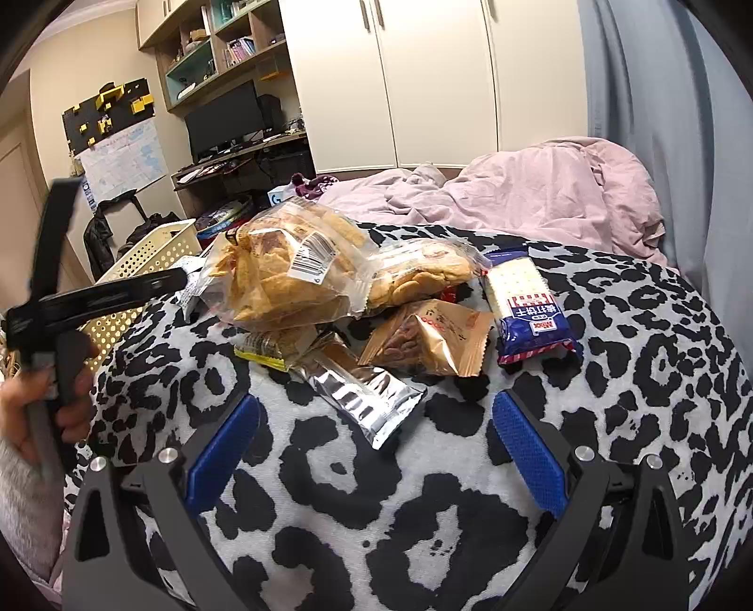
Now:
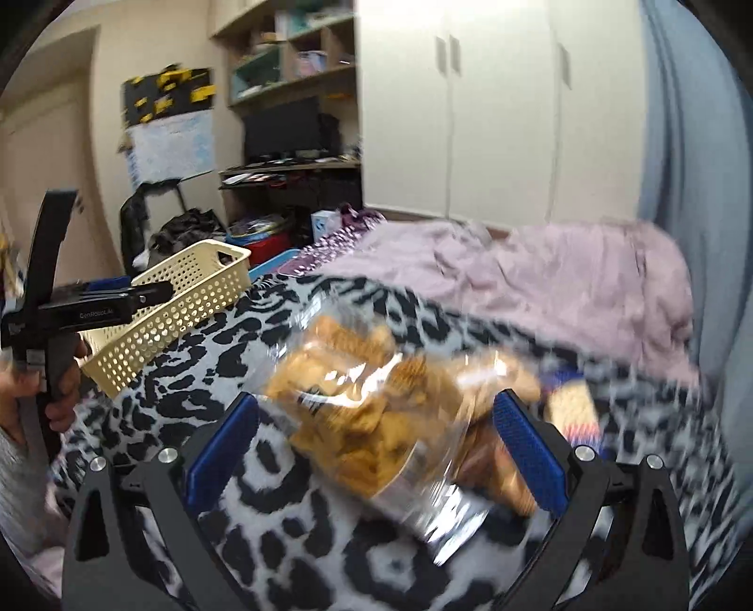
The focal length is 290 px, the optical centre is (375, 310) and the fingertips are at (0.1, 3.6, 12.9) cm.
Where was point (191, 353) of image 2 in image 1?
[153, 319]
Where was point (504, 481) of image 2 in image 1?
[436, 350]
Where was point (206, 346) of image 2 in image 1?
[165, 309]
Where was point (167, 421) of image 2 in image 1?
[133, 379]
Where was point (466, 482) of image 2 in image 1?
[396, 363]
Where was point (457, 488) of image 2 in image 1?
[388, 373]
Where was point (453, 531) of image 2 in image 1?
[388, 413]
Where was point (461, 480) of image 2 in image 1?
[388, 361]
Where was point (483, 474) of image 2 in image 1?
[413, 352]
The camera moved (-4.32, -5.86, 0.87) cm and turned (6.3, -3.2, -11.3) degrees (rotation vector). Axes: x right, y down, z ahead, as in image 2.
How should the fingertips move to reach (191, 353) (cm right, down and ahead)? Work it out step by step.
Match in image 1: (153, 319)
Lens distortion: too large to triangulate
Estimated depth ~ 27.9 cm
Right of the camera ~ -20.9 cm
Down from the camera ~ 4.9 cm
From the fingertips = (right, down, depth) - fingertips = (-20.9, 4.9, 27.9) - (0.1, 3.6, 12.9) = (-21.0, 1.3, 15.0) cm
Is that point where the fingertips would close? no
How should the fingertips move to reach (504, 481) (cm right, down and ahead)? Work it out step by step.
Match in image 1: (436, 350)
Lens distortion: too large to triangulate
Estimated depth ~ 13.8 cm
Right of the camera ~ 7.7 cm
Down from the camera ~ 10.2 cm
From the fingertips = (right, down, depth) - fingertips = (7.7, 10.2, 13.8) - (0.1, 3.6, 12.9) = (7.6, 6.6, 0.9) cm
Is that point where the fingertips would close? no
